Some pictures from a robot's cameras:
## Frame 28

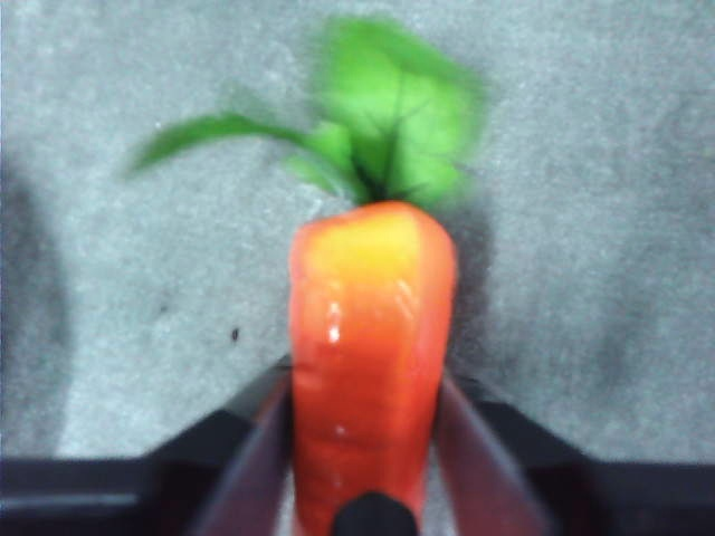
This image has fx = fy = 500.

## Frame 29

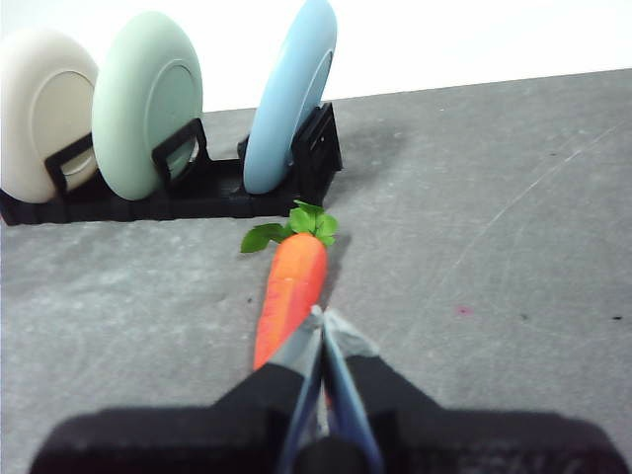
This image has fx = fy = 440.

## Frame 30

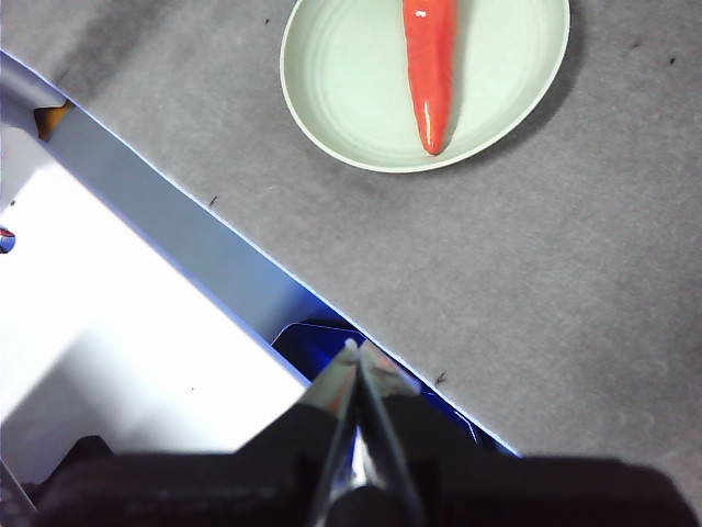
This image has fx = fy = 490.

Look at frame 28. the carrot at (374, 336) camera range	9.7 cm
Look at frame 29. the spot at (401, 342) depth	28.4 cm
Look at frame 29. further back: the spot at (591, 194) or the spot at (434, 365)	the spot at (591, 194)
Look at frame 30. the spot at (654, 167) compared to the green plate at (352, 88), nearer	the spot at (654, 167)
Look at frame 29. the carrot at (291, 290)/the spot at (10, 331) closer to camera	the carrot at (291, 290)
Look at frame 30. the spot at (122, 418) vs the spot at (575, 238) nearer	the spot at (575, 238)
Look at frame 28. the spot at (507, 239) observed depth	13.8 cm
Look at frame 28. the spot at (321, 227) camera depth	10.8 cm
